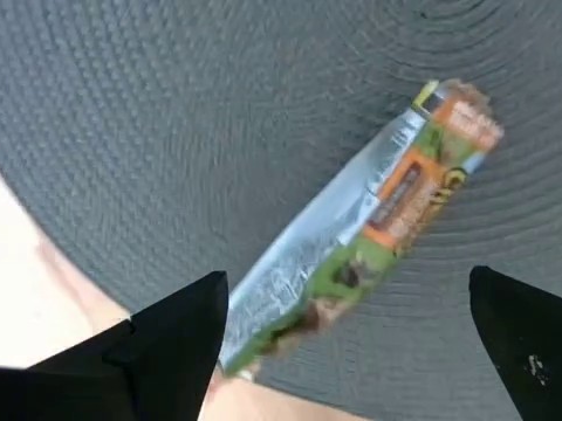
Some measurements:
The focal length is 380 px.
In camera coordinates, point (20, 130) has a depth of 16.4 cm.
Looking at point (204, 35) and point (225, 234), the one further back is point (225, 234).
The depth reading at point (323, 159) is 14.4 cm.
